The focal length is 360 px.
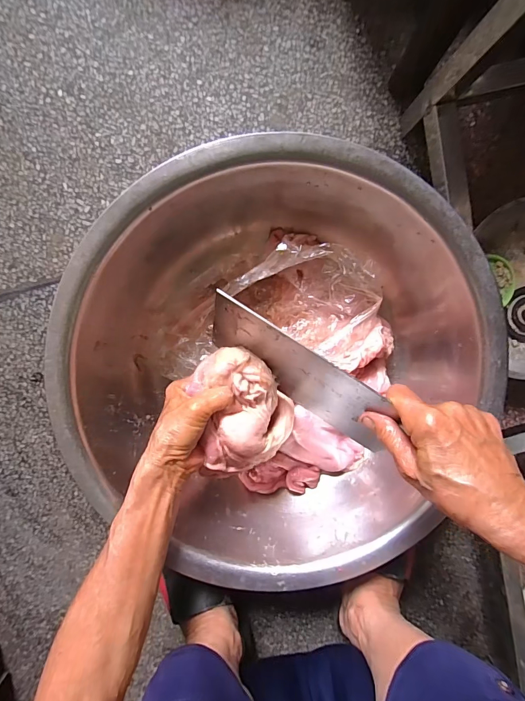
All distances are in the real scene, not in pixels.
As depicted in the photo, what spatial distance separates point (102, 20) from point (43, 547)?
653 mm

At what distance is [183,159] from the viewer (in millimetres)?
306

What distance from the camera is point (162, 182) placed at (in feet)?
1.02

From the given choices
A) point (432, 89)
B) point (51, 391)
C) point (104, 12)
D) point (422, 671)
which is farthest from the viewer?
point (104, 12)

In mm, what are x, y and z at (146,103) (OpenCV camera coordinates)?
(-132, -279, 414)

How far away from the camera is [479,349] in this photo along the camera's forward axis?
36.3 centimetres

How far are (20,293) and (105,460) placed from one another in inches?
9.26

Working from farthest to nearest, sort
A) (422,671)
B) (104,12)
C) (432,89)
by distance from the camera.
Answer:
(104,12), (432,89), (422,671)

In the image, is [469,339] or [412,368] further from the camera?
[412,368]

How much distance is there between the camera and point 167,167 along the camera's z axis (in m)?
0.30

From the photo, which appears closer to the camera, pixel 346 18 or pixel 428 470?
pixel 428 470

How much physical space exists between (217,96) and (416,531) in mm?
529

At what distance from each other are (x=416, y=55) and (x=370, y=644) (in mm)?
616

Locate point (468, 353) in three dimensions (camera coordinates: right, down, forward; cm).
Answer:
(21.8, 0.4, 37.6)

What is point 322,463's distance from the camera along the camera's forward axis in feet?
1.47

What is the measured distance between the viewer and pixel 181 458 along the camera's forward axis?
1.095ft

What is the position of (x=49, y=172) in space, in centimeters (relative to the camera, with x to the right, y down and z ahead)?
(-24.7, -20.5, 42.1)

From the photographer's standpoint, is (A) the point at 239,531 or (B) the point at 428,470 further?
(A) the point at 239,531

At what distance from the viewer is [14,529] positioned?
1.584 ft

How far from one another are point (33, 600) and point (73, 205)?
54.4 centimetres

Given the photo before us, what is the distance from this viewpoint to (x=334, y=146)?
312mm

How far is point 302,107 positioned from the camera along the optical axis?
1.386ft

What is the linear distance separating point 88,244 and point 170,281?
11.4 cm
